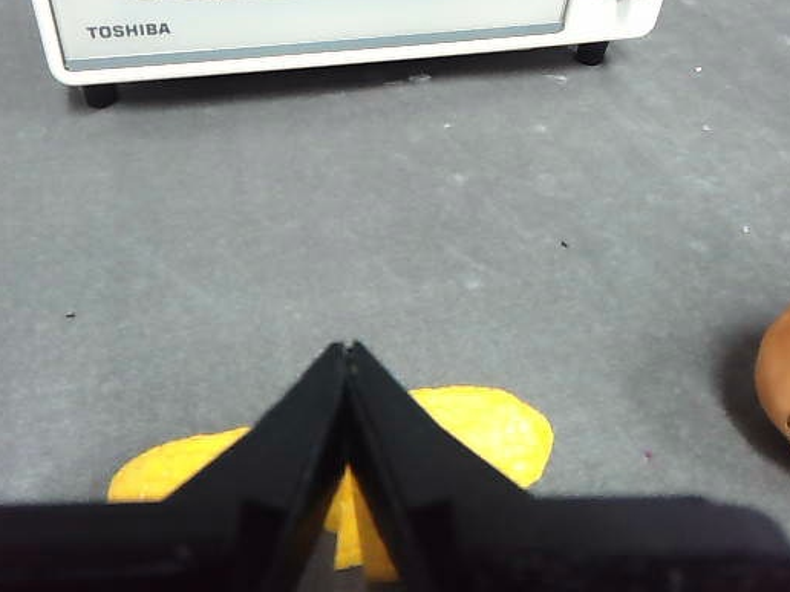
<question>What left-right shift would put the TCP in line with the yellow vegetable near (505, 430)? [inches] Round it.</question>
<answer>Right by 2 inches</answer>
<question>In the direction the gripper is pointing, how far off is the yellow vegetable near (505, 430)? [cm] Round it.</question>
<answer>Roughly 6 centimeters</answer>
